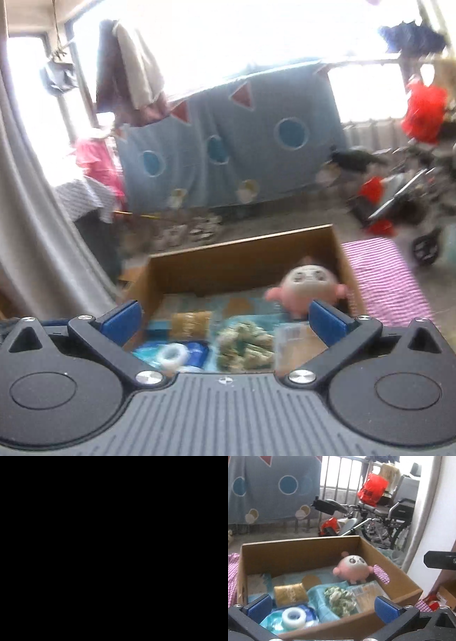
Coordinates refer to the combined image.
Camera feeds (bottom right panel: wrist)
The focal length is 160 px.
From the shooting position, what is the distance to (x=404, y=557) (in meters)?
1.33

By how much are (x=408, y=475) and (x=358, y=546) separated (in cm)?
151.2

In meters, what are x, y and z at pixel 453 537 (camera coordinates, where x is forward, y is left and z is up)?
(0.852, -0.724, 0.084)

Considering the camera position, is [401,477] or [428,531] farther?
[401,477]

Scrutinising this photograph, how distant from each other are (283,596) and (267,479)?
4.961ft

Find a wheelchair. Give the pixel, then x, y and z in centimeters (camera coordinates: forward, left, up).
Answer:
(391, 515), at (127.4, -41.3, 28.1)

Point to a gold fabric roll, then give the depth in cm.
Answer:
(290, 594), 33.1 cm

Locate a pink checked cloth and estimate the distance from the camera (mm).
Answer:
(230,578), 373 mm

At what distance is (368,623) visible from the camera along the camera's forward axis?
25.8cm

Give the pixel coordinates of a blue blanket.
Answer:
(246, 485)

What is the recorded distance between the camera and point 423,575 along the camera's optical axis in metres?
1.10

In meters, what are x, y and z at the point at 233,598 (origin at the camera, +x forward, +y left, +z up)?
(0.298, 0.252, -0.115)

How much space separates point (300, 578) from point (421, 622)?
386mm

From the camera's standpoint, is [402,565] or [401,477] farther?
[401,477]

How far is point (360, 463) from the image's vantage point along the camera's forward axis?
1774 mm

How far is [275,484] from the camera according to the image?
4.847 ft

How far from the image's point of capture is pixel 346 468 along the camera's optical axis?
174.9 centimetres

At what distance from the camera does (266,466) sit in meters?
1.35

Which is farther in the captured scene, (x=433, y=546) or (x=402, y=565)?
(x=402, y=565)

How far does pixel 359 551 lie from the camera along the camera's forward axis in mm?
537

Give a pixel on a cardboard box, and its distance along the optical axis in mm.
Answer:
(299, 552), 441 mm

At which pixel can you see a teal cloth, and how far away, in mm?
[320,604], 335 mm

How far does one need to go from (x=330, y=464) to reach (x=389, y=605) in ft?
6.04
